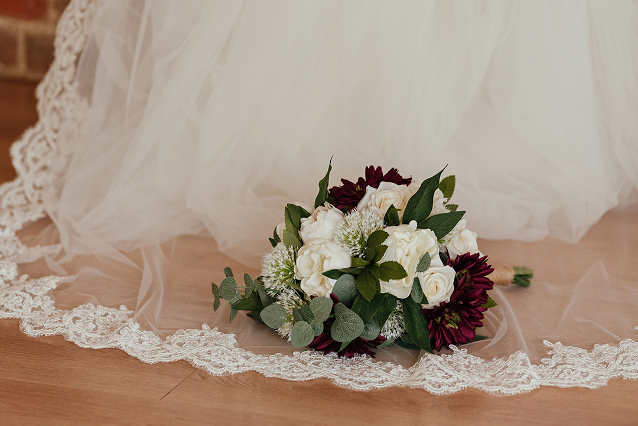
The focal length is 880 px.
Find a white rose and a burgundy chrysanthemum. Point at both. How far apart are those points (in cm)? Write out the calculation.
White rose: at (407, 254), depth ~ 96.1 cm
Burgundy chrysanthemum: at (462, 303), depth ~ 99.4 cm
Offset across the image ~ 8.6 cm
Depth offset = 99.4 - 96.1 = 3.3 cm
Total distance = sqrt(offset across the image**2 + depth offset**2) = sqrt(8.6**2 + 3.3**2) = 9.2 cm
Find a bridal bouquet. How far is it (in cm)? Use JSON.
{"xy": [371, 270], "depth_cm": 96.5}
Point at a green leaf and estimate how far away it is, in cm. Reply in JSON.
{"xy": [422, 200], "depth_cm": 100.5}
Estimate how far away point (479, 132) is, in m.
1.345
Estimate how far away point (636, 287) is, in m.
1.203
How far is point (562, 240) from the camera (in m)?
1.382
